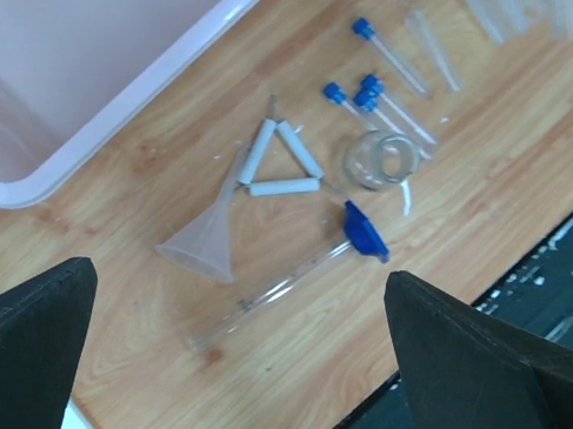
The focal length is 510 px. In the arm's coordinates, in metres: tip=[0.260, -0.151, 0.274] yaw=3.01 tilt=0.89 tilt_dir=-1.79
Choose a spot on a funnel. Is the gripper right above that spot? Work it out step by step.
Funnel: pixel (198, 248)
Going straight down, the gripper lands at: (210, 237)
Error right in the picture ~ -0.008 m
Error up in the picture ~ -0.007 m
Picture right, in the arm's axes = (cos(yaw), sin(yaw)) = (cos(3.01), sin(3.01)) = (-0.991, 0.131)
Picture up, in the arm's axes = (-sin(yaw), cos(yaw)) = (-0.131, -0.991)
Move = error right * picture right + error up * picture up = -0.008 * (-0.991, 0.131) + (-0.007) * (-0.131, -0.991) = (0.009, 0.006) m
Target = tip + move = (0.260, -0.151) + (0.009, 0.006) = (0.269, -0.145) m
Length of the move = sqrt(0.009**2 + 0.006**2) = 0.011 m
Lined up (within 0.02 m)? 0.011 < 0.02, so yes
